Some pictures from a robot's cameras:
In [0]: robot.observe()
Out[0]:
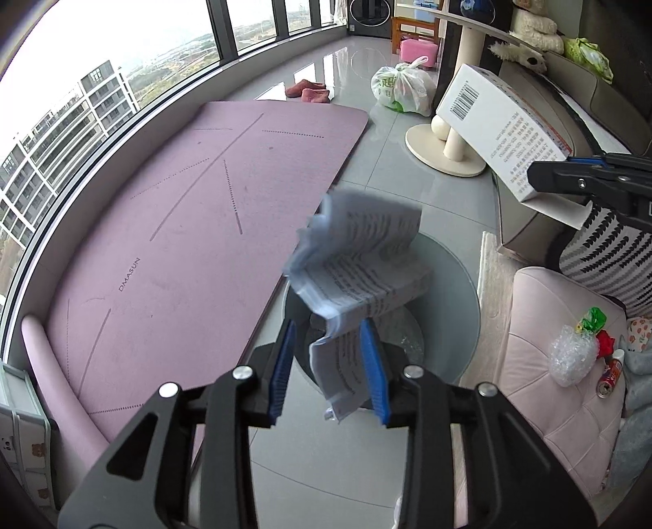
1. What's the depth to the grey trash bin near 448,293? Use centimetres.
Approx. 30.8 centimeters
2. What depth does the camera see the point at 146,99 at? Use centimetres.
Approx. 90.5 centimeters
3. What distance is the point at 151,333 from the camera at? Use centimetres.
Approx. 52.1 centimeters
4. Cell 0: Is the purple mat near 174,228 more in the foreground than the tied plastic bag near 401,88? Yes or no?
Yes
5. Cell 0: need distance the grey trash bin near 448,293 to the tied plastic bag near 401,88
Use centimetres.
Approx. 99.8 centimeters
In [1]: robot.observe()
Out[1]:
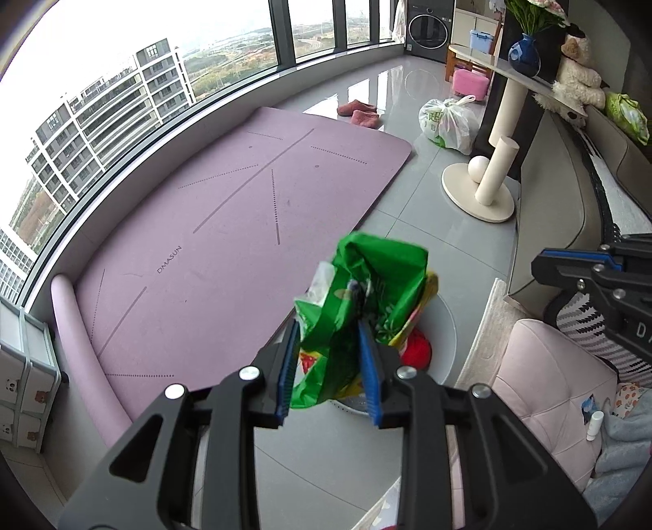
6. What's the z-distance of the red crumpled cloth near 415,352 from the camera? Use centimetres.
Approx. 40.7 centimeters
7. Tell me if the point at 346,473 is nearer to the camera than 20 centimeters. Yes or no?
No
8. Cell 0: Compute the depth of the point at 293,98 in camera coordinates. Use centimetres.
Approx. 108.6 centimeters
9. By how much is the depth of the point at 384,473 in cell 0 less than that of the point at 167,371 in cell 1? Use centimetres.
19.6 centimeters
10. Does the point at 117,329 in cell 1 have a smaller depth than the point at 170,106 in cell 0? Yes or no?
Yes
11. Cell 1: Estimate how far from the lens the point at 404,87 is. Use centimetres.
Approx. 150.8 centimeters
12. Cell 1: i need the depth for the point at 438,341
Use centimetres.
Approx. 37.6 centimeters
